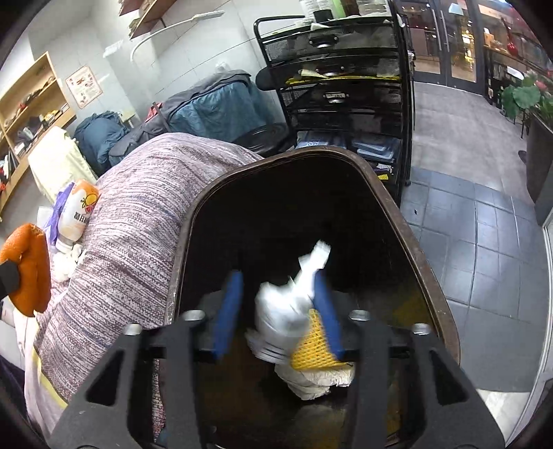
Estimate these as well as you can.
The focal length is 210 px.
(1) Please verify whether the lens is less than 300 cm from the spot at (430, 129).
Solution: Yes.
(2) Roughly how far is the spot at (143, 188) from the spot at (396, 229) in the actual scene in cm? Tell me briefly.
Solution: Roughly 26.8 cm.
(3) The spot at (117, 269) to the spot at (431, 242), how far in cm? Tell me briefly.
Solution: About 102.5 cm apart.
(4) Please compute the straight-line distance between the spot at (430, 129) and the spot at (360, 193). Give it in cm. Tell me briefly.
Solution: Around 188.6 cm, point to point.
